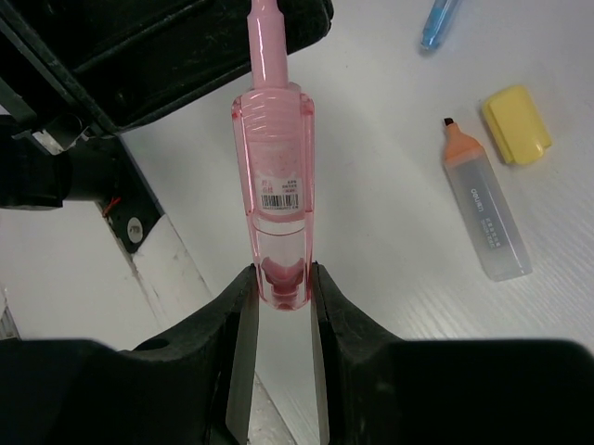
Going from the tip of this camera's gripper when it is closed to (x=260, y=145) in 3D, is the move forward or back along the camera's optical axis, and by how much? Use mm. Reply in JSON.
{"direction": "back", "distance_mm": 28}

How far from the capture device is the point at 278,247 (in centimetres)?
13.7

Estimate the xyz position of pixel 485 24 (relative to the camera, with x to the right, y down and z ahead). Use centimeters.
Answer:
(11.2, -12.0, 21.6)

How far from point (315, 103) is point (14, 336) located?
29.86 inches

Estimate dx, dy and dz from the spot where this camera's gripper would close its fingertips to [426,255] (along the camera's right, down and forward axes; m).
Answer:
(0.090, 0.001, 0.095)

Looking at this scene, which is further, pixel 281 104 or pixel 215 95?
pixel 215 95

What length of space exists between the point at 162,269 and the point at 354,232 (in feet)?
0.794

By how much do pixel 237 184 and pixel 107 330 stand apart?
12.49 inches

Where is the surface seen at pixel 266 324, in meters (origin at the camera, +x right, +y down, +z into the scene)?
(-0.029, 0.088, 0.327)

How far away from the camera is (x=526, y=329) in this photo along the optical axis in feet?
0.696

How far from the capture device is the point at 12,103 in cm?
11.9

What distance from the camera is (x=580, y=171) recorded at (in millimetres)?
194

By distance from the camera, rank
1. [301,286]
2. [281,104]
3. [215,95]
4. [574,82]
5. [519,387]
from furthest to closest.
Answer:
[215,95] → [574,82] → [301,286] → [281,104] → [519,387]

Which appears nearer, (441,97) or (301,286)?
(301,286)

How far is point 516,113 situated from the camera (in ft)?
0.645

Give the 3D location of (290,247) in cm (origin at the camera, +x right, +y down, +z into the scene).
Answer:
(-0.3, 0.9, 13.7)

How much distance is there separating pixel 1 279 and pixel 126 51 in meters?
0.839

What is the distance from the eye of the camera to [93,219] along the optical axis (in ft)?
1.661

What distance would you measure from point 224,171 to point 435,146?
19.5cm

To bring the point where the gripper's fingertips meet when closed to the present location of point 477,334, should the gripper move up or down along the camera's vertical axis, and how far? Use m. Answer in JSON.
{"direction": "down", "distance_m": 0.049}

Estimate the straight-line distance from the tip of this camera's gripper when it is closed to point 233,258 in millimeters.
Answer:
207

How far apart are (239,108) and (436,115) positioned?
161mm

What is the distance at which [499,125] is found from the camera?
0.201 meters

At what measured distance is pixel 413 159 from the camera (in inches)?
9.66

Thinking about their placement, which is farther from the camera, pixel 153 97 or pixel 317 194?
pixel 317 194

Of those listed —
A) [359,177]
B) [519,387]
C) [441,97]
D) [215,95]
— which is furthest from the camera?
[215,95]

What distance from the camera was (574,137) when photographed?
0.195 meters
